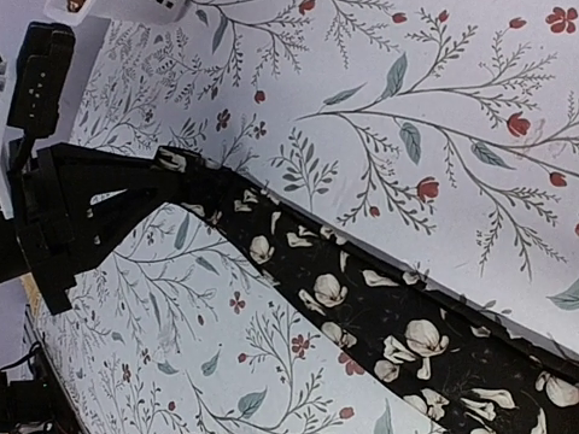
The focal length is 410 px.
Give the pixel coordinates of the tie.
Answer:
(410, 340)

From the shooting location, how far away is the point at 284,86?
26.5cm

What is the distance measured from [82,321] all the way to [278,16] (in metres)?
0.396

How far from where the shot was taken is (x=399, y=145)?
0.202 meters

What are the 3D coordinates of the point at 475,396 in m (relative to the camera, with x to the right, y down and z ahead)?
(0.077, 0.074, 0.148)

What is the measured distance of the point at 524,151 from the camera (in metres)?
0.159

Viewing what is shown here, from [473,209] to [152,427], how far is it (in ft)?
1.029

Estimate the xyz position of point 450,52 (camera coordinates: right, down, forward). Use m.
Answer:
(0.081, -0.086, 0.189)

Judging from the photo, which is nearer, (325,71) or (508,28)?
(508,28)

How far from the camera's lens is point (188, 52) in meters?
0.361

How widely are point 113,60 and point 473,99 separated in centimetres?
48.4

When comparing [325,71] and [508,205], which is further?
[325,71]

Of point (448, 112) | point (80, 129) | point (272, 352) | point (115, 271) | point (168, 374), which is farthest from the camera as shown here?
point (80, 129)

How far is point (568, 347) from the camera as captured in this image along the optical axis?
13.3cm

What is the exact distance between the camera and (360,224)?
211 millimetres

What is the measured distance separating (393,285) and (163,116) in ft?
0.912

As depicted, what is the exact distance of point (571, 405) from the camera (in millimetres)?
120

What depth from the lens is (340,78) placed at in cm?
23.4
